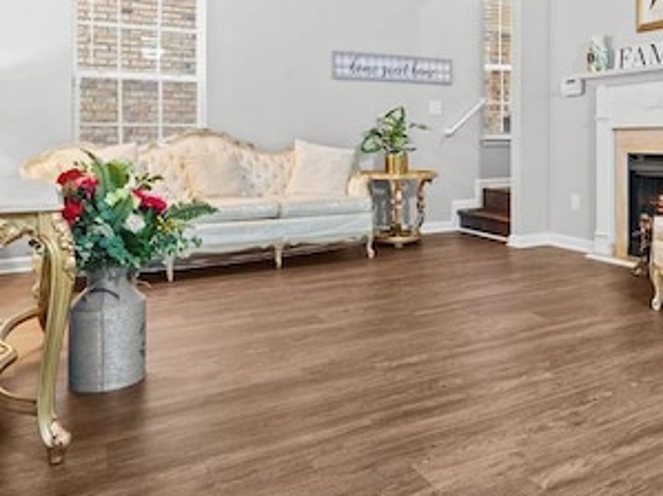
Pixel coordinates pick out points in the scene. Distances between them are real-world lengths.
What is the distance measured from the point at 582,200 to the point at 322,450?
3.69 metres

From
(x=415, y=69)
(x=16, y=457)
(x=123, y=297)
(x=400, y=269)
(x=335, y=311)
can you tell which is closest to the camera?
(x=16, y=457)

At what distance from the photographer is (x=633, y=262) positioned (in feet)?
14.2

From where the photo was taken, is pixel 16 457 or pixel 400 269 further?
pixel 400 269

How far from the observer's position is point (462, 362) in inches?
104

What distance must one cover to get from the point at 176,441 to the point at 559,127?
4.07 meters

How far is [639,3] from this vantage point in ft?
13.7

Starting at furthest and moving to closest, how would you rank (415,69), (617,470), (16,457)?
(415,69) → (16,457) → (617,470)

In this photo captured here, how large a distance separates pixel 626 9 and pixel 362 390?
357 cm

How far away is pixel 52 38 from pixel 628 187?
424 cm

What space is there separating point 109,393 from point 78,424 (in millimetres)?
260

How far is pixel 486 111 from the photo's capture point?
21.1 feet

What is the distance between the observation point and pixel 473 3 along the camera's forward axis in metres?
6.17

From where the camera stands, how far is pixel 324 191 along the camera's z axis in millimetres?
5297

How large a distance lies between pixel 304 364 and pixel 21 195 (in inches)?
46.0

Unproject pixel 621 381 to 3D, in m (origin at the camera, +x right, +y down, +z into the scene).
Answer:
(1.04, 0.49, 2.28)

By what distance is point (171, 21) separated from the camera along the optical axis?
17.6 feet

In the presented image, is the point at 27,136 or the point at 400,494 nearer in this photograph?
the point at 400,494

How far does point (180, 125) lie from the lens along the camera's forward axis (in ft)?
18.1

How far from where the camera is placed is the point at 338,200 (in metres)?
4.98

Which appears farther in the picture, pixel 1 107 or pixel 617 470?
pixel 1 107

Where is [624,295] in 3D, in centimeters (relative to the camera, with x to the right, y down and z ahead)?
(164, 28, 350)

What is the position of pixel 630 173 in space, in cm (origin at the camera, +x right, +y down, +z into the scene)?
(214, -52, 439)
